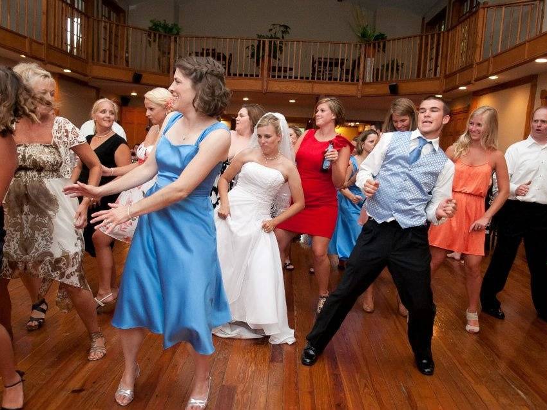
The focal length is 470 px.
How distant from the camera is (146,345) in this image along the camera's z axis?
2856 mm

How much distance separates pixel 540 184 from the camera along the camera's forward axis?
3.71m

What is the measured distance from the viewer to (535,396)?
252cm

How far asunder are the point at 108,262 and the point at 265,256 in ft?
3.98

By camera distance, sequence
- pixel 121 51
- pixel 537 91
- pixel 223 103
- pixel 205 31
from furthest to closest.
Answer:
pixel 205 31 → pixel 121 51 → pixel 537 91 → pixel 223 103

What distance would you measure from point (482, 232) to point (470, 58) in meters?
7.36

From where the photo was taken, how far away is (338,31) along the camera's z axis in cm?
1597

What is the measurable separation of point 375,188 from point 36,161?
5.67 feet

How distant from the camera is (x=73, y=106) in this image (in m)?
11.7

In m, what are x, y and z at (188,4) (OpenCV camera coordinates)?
(-2.88, -6.81, 15.77)

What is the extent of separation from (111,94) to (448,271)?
12.0m

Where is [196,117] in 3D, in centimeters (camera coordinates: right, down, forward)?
(-33, -38, 199)

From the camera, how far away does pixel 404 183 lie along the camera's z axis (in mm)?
2510

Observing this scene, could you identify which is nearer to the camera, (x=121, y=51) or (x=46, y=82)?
(x=46, y=82)

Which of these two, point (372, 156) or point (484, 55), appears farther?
point (484, 55)

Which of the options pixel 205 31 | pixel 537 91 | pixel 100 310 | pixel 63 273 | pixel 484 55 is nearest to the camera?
pixel 63 273

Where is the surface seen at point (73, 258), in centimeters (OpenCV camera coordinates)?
(-104, 28, 240)

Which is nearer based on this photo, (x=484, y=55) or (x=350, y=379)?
(x=350, y=379)

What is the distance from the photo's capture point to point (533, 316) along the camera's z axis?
3870mm

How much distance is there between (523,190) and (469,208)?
0.49 metres

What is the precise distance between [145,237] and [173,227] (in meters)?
0.14

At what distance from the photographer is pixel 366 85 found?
11736mm

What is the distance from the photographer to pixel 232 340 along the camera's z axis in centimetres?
303
